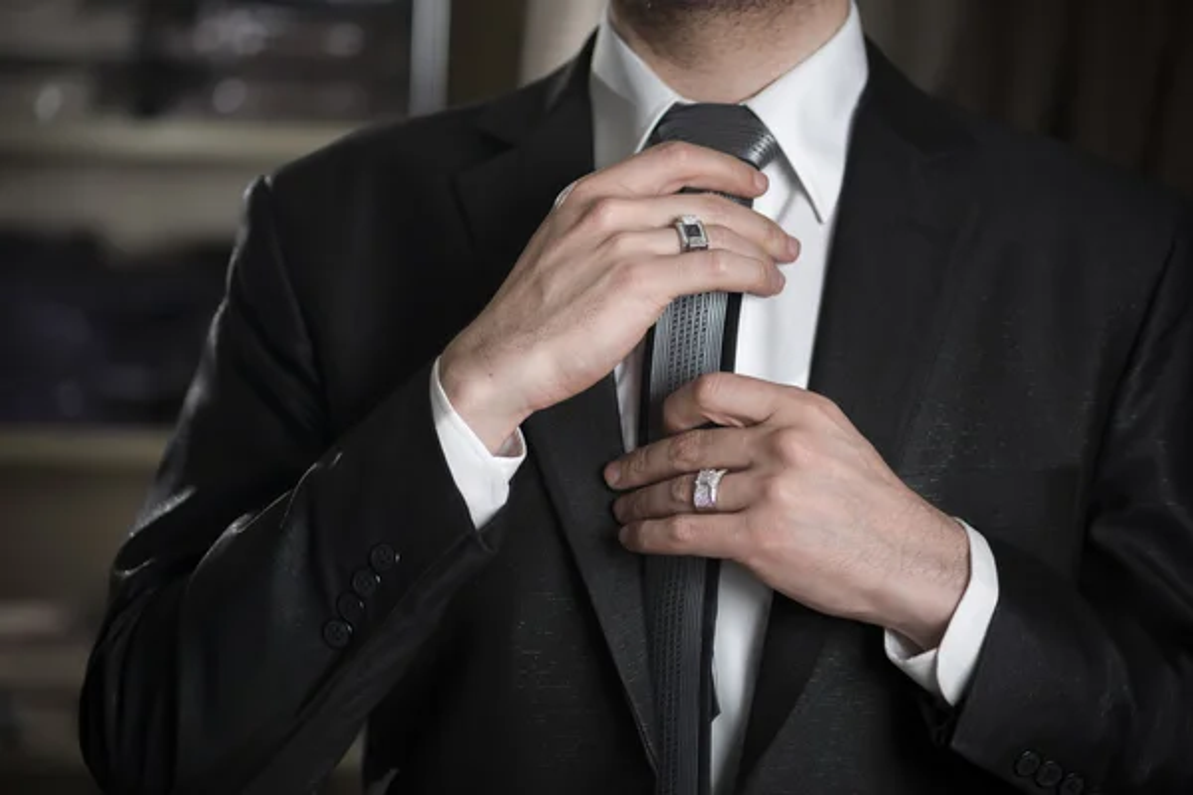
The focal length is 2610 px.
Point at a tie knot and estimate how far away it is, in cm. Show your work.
Position in the image: (718, 132)
Edges: (659, 120), (778, 144)
Apparent size = √((778 − 659)² + (144 − 120)²) = 121 px
Actual size ≈ 5.8 cm
Depth = focal length × actual size ÷ apparent size = 2610 × 5.8 ÷ 121 = 125.1 cm
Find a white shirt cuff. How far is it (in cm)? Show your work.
Position in the image: (959, 633)
Edges: (925, 688), (993, 553)
Apparent size = √((993 − 925)² + (688 − 553)²) = 151 px
Actual size ≈ 6.8 cm
Depth = focal length × actual size ÷ apparent size = 2610 × 6.8 ÷ 151 = 117.5 cm
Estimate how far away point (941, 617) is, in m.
1.18
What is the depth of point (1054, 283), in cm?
127.9
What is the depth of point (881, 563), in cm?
116.2
